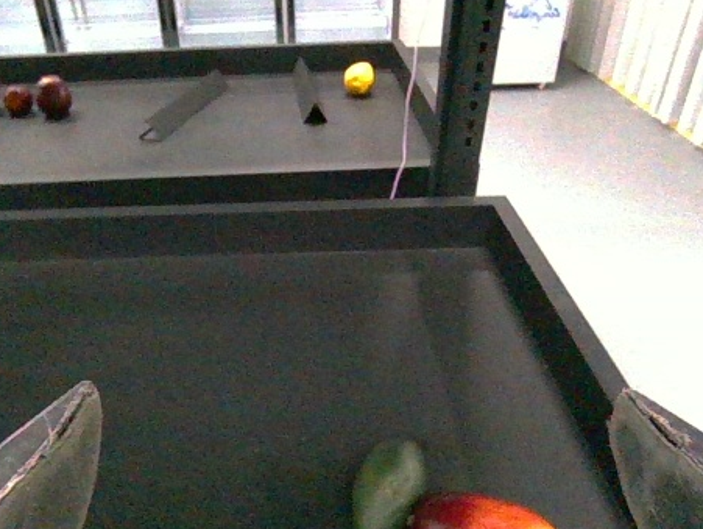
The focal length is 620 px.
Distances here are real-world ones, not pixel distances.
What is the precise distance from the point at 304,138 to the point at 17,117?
664 millimetres

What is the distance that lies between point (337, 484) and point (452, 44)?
1.838 feet

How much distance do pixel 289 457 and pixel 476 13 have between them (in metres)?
0.565

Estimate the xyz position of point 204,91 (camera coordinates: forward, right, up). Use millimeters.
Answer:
(1431, -343, 404)

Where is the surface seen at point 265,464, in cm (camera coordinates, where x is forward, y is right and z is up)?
(57.8, -8.1, -18.8)

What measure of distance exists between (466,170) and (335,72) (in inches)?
31.97

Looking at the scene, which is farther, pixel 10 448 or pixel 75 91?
pixel 75 91

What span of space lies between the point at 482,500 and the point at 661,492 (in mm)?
443

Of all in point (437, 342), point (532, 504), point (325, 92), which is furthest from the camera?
point (325, 92)

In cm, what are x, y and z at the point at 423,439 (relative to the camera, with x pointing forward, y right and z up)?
(61.2, 6.9, -17.1)

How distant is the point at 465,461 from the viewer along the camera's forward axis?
59.1cm

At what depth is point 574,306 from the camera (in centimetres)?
70.6

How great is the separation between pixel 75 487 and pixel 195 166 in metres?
1.096

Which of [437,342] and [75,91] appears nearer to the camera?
[437,342]

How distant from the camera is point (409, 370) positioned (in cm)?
69.7

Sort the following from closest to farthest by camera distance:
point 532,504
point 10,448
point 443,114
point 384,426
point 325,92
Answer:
point 10,448 → point 532,504 → point 384,426 → point 443,114 → point 325,92

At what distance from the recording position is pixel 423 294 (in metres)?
0.821

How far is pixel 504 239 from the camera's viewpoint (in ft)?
2.795

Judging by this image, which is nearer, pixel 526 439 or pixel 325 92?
pixel 526 439

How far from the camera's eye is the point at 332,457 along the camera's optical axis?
589 millimetres

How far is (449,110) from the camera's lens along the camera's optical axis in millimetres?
853

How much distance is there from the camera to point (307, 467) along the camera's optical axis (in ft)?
1.898

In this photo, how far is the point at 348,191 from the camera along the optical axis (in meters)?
0.975
